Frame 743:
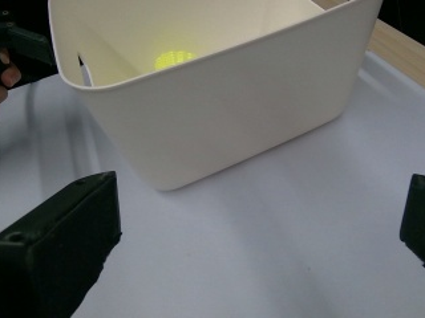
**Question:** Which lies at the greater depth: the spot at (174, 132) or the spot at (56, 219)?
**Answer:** The spot at (174, 132)

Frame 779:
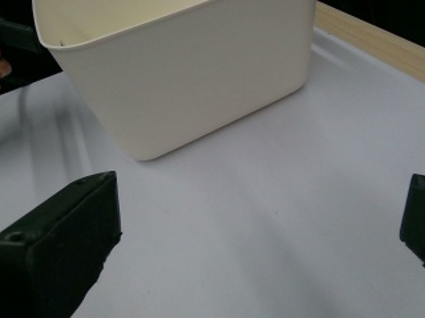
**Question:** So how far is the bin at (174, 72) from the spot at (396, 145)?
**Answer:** ~22.8 centimetres

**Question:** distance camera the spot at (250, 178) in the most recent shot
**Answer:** ~28.9 centimetres

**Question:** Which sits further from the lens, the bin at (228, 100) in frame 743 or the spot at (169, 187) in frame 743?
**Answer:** The spot at (169, 187) in frame 743

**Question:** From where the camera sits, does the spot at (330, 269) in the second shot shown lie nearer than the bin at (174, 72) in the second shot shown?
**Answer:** Yep

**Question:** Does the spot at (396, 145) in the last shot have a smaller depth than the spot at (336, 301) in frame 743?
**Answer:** Nope

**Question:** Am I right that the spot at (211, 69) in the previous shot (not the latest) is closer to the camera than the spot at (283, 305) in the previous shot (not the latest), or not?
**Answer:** Yep

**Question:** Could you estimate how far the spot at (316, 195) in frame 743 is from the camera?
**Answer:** ~27.3 centimetres

